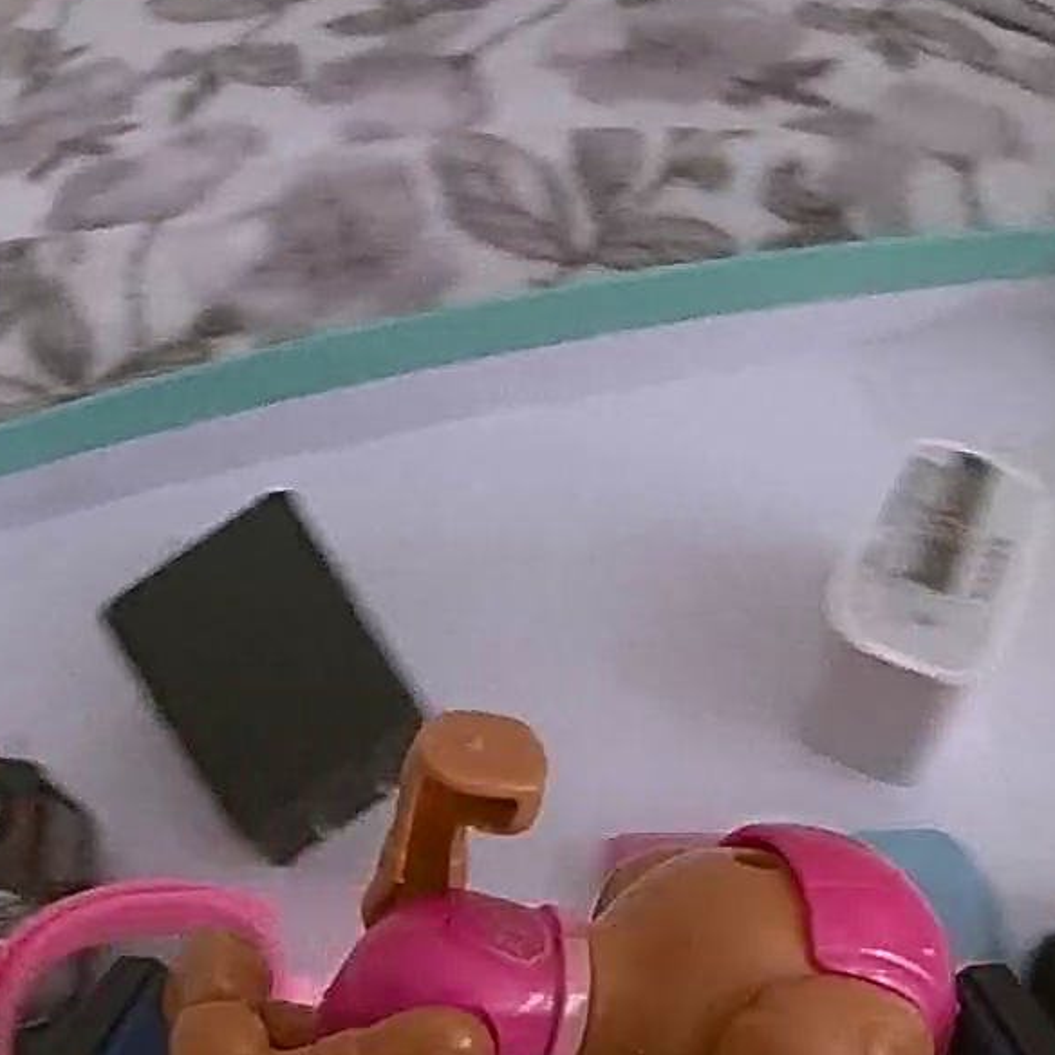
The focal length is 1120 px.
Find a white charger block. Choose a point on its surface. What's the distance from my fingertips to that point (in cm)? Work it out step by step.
Where the fingertips would meet: at (558, 975), depth ≈ 12.9 cm
White charger block: at (925, 597), depth ≈ 15.4 cm
Ahead = object depth - fingertip depth = 15.4 - 12.9 = 2.5 cm
Right of the fingertips ≈ 5.3 cm
Down from the fingertips ≈ -4.7 cm
Total distance = sqrt(ahead^2 + right^2 + down^2) = sqrt(2.5^2 + 5.3^2 + (-4.7)^2) = 7.5 cm
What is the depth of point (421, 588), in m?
0.21
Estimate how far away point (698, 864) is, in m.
0.10
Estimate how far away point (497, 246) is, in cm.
25.5
